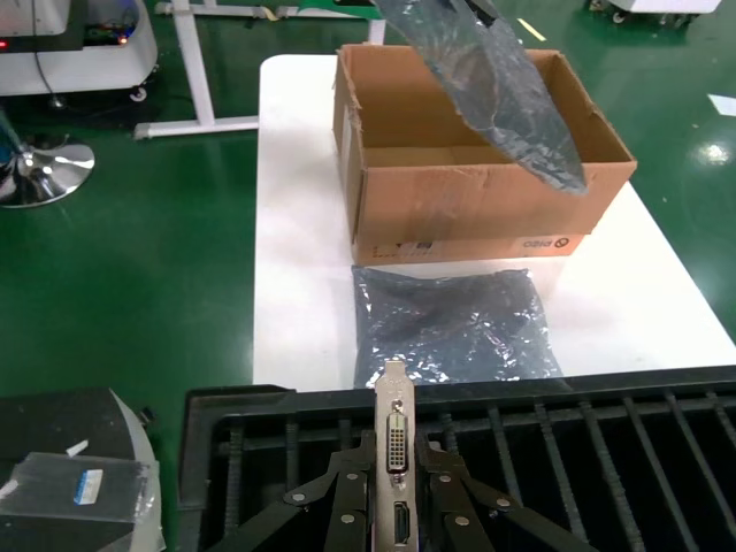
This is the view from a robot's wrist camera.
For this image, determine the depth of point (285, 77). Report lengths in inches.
I'd estimate 32.3 in.

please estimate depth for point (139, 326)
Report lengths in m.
Roughly 1.247 m from the viewpoint.

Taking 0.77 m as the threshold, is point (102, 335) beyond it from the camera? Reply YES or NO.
YES

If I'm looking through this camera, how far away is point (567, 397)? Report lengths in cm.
Its depth is about 35.4 cm.

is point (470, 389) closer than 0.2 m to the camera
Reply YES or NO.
NO

